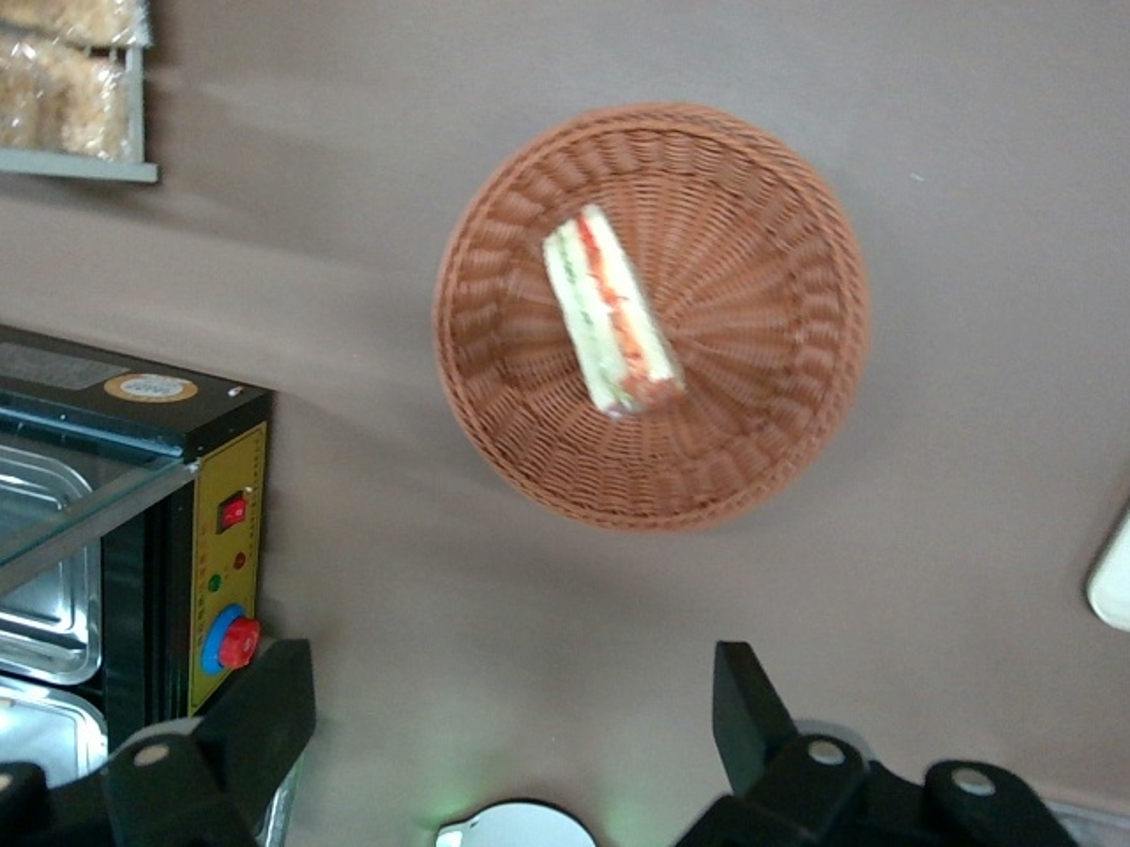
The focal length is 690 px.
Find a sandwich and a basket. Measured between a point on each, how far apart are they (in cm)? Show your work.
Sandwich: at (610, 316), depth ≈ 42.4 cm
Basket: at (760, 424), depth ≈ 51.2 cm
Gap in the image plane ≈ 13.4 cm
Depth gap = 51.2 - 42.4 = 8.8 cm
Distance = sqrt(gap in the image plane^2 + depth gap^2) = sqrt(13.4^2 + 8.8^2) = 16.0 cm
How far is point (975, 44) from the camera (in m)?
0.441
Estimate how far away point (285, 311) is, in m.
0.545
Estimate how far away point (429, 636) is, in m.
0.627
